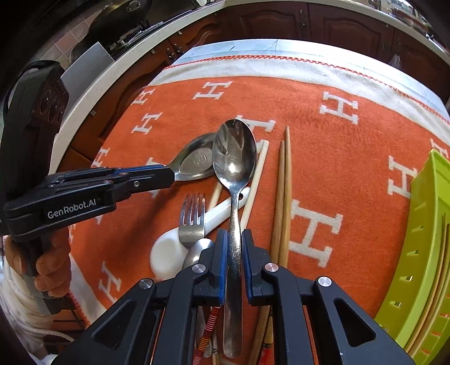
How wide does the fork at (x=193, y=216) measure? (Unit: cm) I'd say 2.0 cm.
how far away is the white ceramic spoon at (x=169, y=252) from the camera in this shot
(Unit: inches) The camera is 5.0 in from the white ceramic spoon at (x=169, y=252).
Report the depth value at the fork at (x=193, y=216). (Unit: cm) It's 13.6 cm away.
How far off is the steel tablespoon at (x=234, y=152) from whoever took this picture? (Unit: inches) About 5.6 in from the camera.
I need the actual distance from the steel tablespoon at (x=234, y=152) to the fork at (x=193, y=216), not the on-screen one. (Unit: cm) About 6.3 cm apart.
